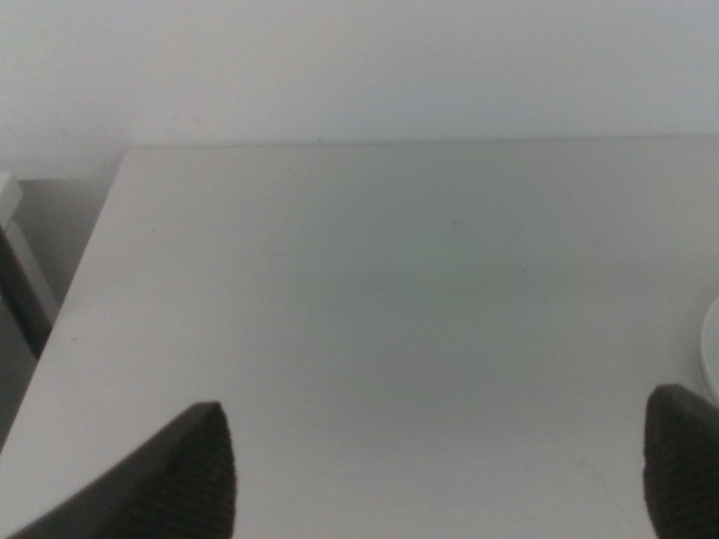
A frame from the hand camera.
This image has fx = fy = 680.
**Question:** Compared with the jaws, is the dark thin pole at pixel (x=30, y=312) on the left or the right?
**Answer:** left

